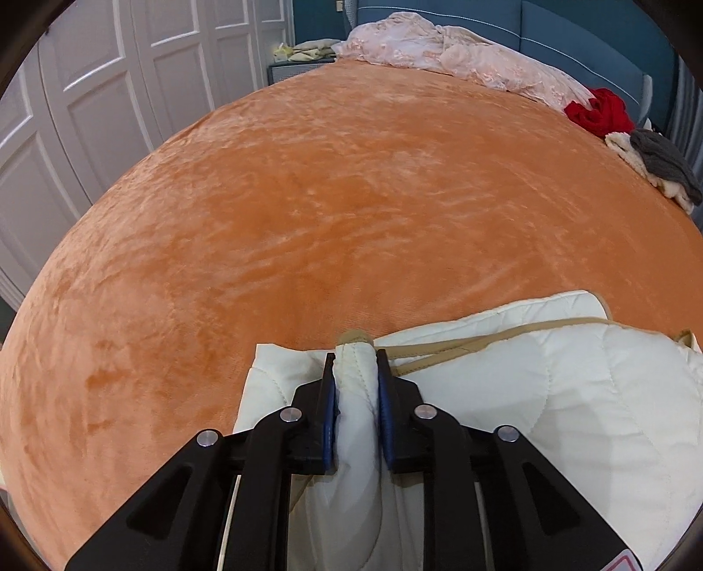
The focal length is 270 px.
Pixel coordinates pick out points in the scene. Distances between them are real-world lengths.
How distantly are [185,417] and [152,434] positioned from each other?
2.4 centimetres

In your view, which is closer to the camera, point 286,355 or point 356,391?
point 356,391

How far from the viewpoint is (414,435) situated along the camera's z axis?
0.071 metres

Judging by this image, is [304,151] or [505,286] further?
[304,151]

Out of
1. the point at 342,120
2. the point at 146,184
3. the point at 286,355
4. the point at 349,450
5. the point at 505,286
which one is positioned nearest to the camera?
the point at 349,450

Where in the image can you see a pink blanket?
(461, 52)

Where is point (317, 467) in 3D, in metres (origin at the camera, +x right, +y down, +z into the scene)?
(-0.010, 0.048, 0.065)

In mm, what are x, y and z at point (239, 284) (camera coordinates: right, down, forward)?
(-68, -6, 153)

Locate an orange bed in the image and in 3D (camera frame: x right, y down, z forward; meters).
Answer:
(330,199), at (-0.018, -0.074, 0.203)

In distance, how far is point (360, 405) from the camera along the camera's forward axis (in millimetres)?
94

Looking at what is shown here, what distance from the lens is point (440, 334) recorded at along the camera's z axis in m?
0.133

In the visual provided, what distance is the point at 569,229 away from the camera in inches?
7.83

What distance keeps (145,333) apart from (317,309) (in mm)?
110

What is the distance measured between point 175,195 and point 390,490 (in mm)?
286

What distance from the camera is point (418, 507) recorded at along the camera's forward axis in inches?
2.87

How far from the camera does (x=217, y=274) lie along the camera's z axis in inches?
6.17

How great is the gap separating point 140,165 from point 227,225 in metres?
0.271

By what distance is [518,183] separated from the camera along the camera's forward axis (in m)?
0.239

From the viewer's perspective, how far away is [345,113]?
1.106ft
